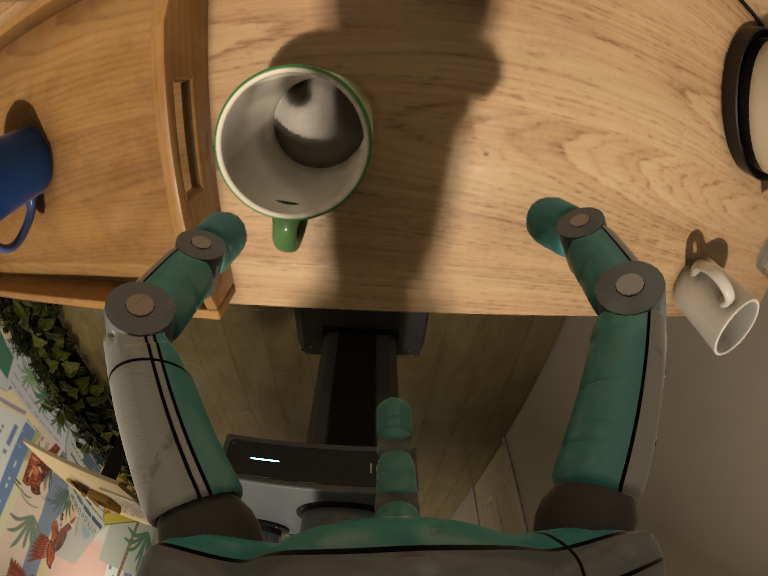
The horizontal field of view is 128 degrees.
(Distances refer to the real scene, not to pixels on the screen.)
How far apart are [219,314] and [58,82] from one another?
281 mm

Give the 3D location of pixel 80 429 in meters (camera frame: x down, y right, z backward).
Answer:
(1.084, -2.324, -1.737)

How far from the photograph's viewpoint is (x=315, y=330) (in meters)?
1.139

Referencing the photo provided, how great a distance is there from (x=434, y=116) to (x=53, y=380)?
265.4 centimetres

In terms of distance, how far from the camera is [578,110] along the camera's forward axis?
21.7cm

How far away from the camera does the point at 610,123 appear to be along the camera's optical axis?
8.65 inches

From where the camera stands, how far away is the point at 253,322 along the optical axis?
1453 millimetres

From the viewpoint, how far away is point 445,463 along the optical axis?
221.6cm

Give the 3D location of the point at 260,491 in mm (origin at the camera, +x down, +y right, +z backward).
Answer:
(304, -184, -427)

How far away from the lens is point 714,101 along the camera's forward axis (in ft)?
0.620

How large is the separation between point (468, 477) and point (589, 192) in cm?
270.4

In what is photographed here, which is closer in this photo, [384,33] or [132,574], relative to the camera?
[384,33]

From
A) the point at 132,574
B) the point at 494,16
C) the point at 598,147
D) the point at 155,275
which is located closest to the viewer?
the point at 155,275

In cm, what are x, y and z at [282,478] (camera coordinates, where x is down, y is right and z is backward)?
(27.0, -14.4, -42.0)

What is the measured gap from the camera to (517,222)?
0.274 m

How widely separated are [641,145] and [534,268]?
158 mm

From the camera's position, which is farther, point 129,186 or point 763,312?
point 763,312

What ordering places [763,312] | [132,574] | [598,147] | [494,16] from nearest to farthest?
1. [494,16]
2. [598,147]
3. [763,312]
4. [132,574]

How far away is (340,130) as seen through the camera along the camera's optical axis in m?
0.226

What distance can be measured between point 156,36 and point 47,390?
2702mm

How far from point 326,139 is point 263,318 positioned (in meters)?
1.325

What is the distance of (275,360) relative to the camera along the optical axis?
1.587 metres

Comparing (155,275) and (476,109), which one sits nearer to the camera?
(155,275)
